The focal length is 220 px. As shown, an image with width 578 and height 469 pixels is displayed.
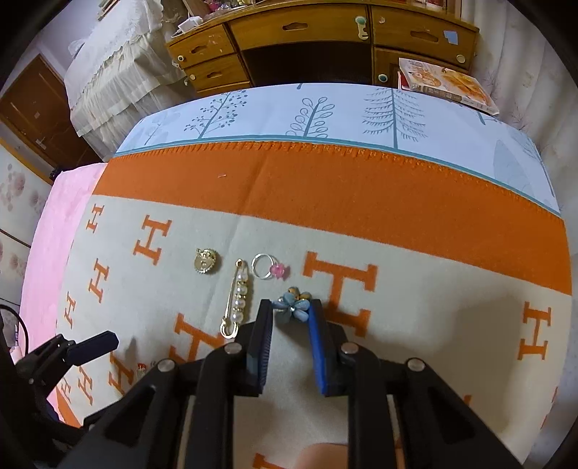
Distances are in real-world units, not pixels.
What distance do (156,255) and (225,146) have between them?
12.3 cm

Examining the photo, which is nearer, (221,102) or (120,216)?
(120,216)

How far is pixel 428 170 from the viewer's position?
0.139m

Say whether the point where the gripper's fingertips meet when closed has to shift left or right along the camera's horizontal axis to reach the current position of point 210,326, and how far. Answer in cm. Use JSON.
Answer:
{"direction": "left", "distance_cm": 5.6}

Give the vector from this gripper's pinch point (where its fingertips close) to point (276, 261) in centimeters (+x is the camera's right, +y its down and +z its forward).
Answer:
(-0.9, -2.8, 1.5)

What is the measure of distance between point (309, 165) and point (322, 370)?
5.70 inches

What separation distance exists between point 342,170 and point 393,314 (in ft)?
0.355

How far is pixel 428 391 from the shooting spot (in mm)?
52

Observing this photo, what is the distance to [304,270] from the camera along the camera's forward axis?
0.138 meters

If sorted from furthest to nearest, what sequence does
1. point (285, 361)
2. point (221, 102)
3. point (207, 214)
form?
point (221, 102) → point (207, 214) → point (285, 361)

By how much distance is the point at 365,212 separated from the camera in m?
0.142

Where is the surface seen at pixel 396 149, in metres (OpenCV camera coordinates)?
(0.089, -0.083, 0.154)

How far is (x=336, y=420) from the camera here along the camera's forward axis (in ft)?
0.333

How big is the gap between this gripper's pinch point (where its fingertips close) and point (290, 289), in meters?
0.012

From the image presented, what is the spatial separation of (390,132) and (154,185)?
9.73 inches

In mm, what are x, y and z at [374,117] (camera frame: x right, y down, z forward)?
(81, -125, 172)

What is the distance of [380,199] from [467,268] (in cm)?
7.9

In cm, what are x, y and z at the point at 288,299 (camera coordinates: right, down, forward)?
(-0.1, 3.0, 12.6)

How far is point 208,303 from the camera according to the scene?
0.478ft

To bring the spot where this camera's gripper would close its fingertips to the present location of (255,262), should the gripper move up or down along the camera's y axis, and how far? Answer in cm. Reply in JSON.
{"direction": "up", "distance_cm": 2.7}

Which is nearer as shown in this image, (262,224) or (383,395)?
(383,395)

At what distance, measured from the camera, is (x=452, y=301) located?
4.25 inches

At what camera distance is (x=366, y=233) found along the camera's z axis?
0.448 feet

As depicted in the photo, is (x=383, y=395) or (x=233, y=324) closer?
(x=383, y=395)

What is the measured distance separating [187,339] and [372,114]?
0.826 ft

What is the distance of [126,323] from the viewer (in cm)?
15.8

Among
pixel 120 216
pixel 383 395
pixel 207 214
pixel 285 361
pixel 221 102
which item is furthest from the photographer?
pixel 221 102
